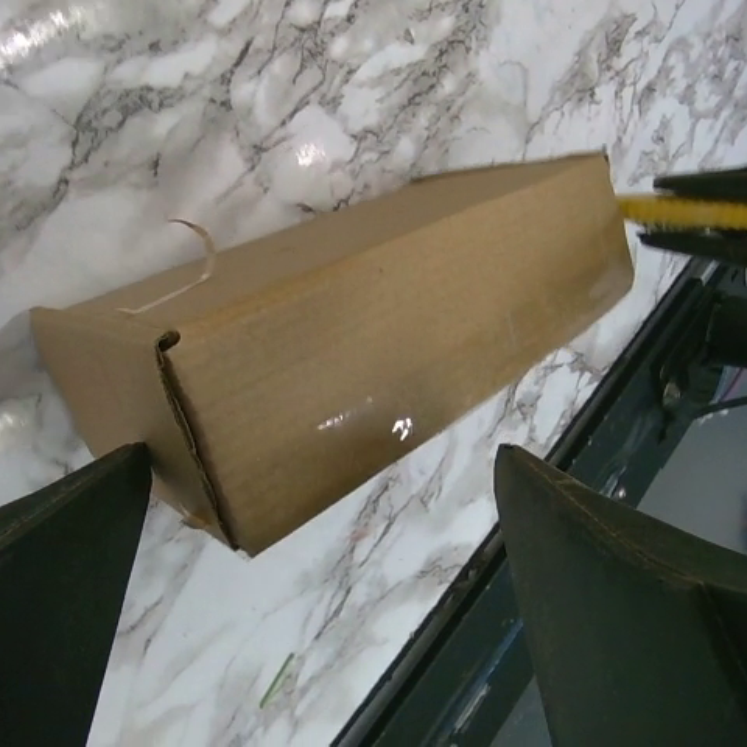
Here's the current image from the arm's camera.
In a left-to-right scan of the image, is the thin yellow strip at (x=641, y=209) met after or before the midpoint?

After.

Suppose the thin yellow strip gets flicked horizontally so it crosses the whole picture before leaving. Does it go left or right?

Left.

